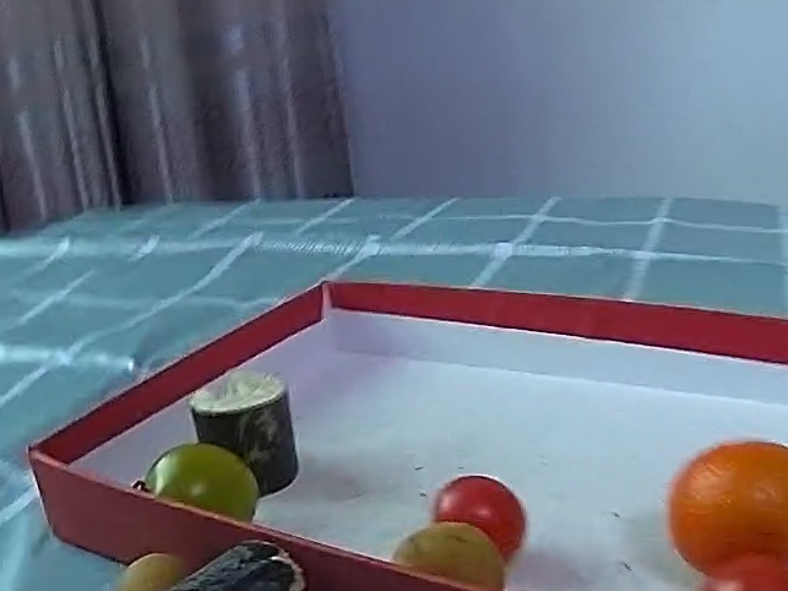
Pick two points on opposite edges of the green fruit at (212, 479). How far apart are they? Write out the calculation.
Real size ≈ 3.5 cm
Opposite edges: (153, 462), (260, 493)
Size in the image = √((260 − 153)² + (493 − 462)²) = 111 px
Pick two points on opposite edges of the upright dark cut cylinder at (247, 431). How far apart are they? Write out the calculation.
Real size ≈ 4.6 cm
Opposite edges: (229, 373), (268, 494)
Size in the image = √((268 − 229)² + (494 − 373)²) = 127 px
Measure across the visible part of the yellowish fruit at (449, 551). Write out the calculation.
Real size ≈ 2.7 cm
Opposite edges: (405, 540), (505, 565)
Size in the image = √((505 − 405)² + (565 − 540)²) = 103 px
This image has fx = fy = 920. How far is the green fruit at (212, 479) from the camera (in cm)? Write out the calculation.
Depth = focal length × real size / size in the image = 920 × 3.5 / 111 = 29.0 cm
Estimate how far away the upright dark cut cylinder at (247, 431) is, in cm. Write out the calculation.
Depth = focal length × real size / size in the image = 920 × 4.6 / 127 = 33.3 cm
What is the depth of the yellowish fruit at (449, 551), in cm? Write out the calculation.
Depth = focal length × real size / size in the image = 920 × 2.7 / 103 = 24.1 cm
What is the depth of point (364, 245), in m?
0.606
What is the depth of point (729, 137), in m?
1.047
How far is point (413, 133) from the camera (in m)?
1.378
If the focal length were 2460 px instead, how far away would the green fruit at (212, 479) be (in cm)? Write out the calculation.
Depth = focal length × real size / size in the image = 2460 × 3.5 / 111 = 77.6 cm
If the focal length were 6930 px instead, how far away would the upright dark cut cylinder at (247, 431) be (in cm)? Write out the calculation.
Depth = focal length × real size / size in the image = 6930 × 4.6 / 127 = 251.0 cm
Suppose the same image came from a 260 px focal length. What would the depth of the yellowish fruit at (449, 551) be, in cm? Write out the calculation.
Depth = focal length × real size / size in the image = 260 × 2.7 / 103 = 6.8 cm
